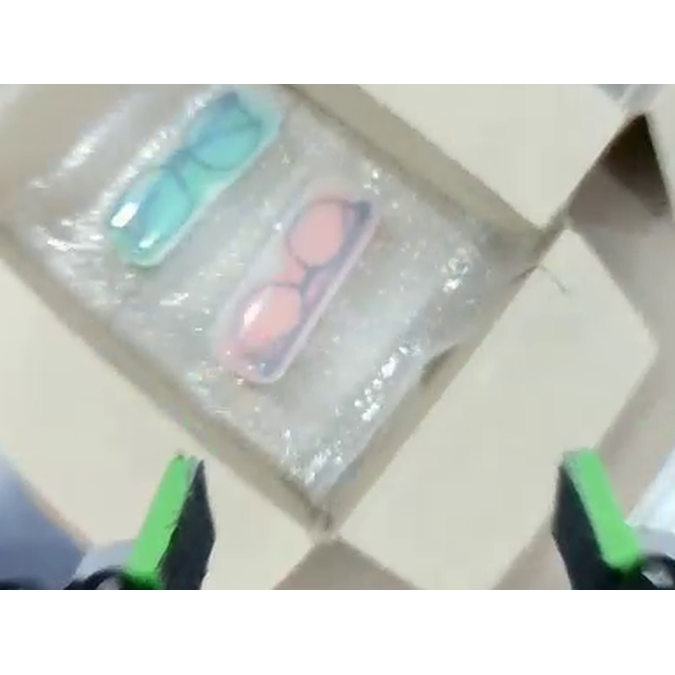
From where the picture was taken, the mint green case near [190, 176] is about 464mm away.
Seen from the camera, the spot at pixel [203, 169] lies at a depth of 466mm.
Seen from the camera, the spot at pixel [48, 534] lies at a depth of 1327mm.
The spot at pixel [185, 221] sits 470mm from the camera.
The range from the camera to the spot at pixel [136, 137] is 489mm.
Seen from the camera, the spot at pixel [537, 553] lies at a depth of 455mm.
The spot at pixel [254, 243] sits 480mm from the camera.
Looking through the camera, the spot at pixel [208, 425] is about 427mm away.
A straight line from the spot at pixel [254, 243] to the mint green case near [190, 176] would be 71mm long.
